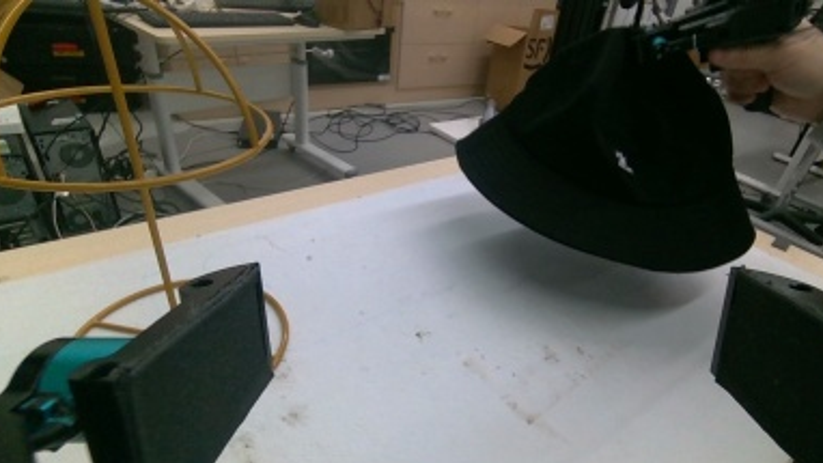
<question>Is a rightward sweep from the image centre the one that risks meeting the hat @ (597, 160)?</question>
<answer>yes</answer>
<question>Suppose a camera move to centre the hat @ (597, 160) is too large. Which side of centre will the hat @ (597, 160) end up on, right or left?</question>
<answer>left</answer>
